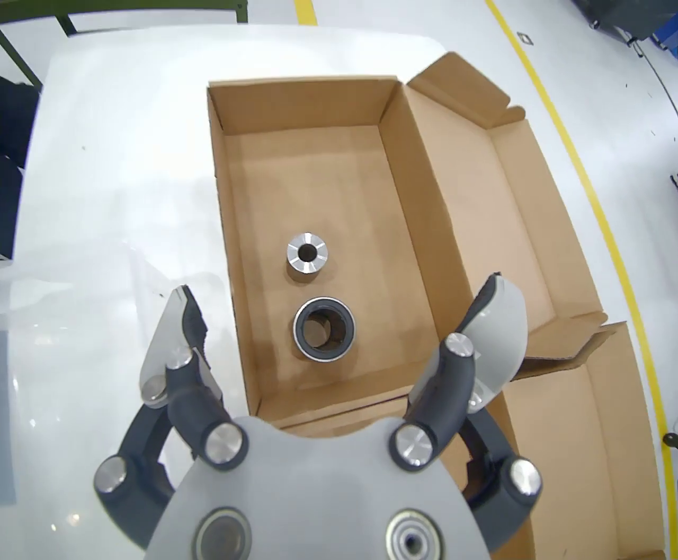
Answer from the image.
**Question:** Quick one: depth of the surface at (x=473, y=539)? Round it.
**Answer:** 4 cm.

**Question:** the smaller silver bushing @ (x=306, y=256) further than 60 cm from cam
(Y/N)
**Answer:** N.

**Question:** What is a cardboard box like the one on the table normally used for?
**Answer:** It is normally used for packing, storing or shipping things.

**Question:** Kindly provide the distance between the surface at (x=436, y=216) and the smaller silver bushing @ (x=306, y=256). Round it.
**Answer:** 14 cm.

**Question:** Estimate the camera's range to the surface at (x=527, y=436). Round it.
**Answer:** 21 cm.

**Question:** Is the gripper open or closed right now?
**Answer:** The gripper is open, with its two fingers spread well apart.

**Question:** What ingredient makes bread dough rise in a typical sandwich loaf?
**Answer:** Yeast

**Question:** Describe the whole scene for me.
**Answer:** A two-fingered gripper is seen from above a white table, reaching toward an open cardboard box. Two hollow, round parts stand inside the box, a smaller silver one and a wider one with a dark inner ring. Beyond the table is a pale floor marked with yellow lines.

